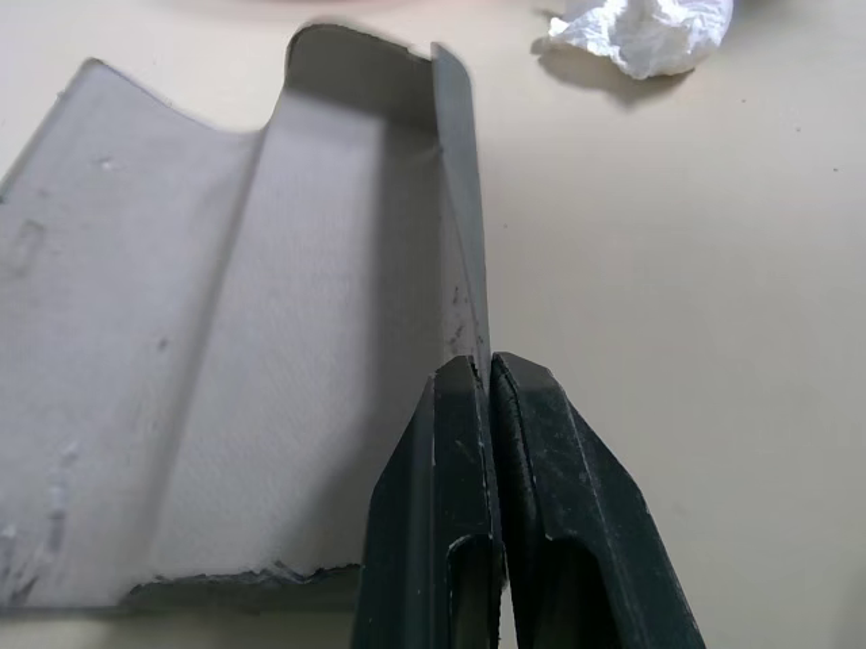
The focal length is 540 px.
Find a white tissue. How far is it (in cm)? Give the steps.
Position in the image: (651, 37)
Edges: (550, 39), (721, 39)
Apparent size = 721 - 550 = 171 px
Real size: about 6.1 cm
Depth = focal length * real size / apparent size = 540 * 6.1 / 171 = 19.3 cm
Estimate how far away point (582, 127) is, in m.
0.18
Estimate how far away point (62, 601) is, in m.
0.09
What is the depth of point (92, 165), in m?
0.15
